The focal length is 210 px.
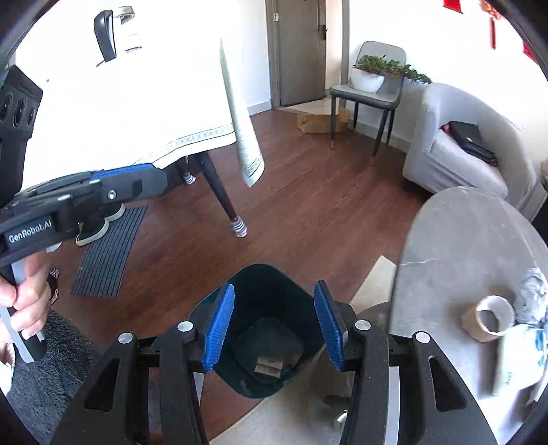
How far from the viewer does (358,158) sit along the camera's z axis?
48.64 inches

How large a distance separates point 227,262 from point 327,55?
8.933 feet

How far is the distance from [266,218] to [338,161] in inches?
25.48

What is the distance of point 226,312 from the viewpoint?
99mm

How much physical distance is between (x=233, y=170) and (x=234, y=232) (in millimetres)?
493

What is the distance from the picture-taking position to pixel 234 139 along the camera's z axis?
18.44 inches

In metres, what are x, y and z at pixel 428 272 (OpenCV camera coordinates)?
(0.127, 0.035, 0.135)

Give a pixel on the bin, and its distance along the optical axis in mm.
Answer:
[271, 274], 434 mm

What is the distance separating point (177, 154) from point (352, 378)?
66.0 cm

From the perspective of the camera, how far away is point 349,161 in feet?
3.992

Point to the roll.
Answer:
(490, 318)

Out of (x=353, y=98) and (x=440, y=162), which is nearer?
(x=440, y=162)

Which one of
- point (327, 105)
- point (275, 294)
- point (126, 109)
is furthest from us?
point (327, 105)

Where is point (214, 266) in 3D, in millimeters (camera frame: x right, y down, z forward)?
(-219, 134, 759)

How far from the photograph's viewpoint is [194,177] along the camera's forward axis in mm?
1126

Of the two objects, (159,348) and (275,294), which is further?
(275,294)

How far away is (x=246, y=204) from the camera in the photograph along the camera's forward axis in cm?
97.8

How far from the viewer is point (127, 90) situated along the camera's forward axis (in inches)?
10.10

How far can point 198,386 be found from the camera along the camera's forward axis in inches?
17.90
